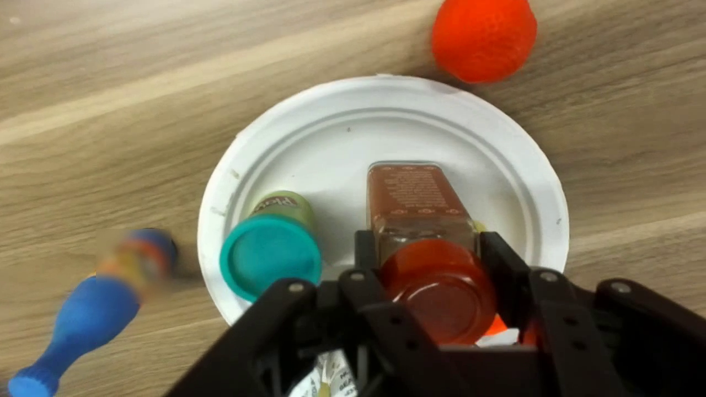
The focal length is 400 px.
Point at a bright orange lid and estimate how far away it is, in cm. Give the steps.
Position in the image: (434, 279)
Edge pixels: (404, 246), (486, 330)
Size in the image = √((486 - 404)² + (330 - 246)²) = 117 px
Actual size ≈ 4.0 cm
Depth = focal length × actual size / size in the image = 400 × 4.0 / 117 = 13.7 cm
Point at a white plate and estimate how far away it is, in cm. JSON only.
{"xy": [364, 120], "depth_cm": 21.7}
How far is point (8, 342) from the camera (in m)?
0.30
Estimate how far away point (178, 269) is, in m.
0.27
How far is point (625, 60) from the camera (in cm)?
21.0
